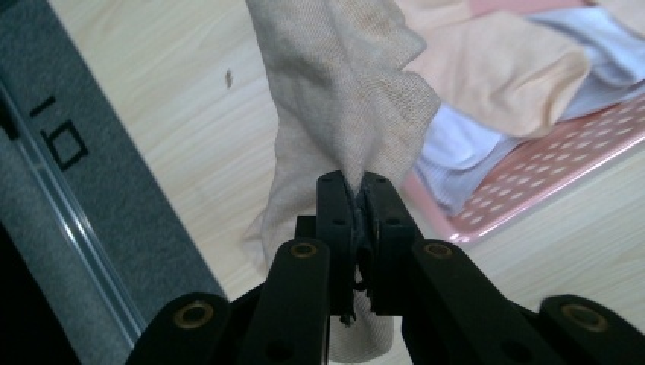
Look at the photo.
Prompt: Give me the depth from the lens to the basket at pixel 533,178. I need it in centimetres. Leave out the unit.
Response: 22.4

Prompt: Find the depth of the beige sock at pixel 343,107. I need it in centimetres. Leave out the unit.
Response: 11.1

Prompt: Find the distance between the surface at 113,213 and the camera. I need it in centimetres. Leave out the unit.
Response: 101.1

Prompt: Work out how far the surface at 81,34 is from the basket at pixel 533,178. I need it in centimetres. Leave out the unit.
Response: 41.3

